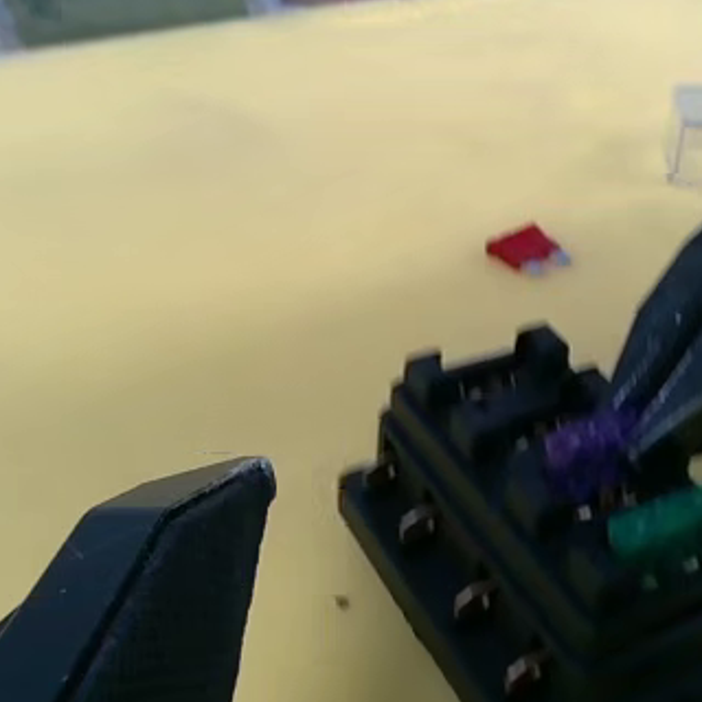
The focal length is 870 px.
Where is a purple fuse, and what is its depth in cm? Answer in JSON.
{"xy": [586, 453], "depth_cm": 12.6}
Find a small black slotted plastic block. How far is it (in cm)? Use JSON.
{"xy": [510, 582], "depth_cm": 13.2}
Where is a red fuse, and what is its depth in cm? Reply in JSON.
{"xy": [523, 248], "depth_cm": 24.7}
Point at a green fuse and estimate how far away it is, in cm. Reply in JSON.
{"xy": [665, 529], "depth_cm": 11.8}
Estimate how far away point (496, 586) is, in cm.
13.5
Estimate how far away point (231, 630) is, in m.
0.088
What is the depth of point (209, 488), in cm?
8.5
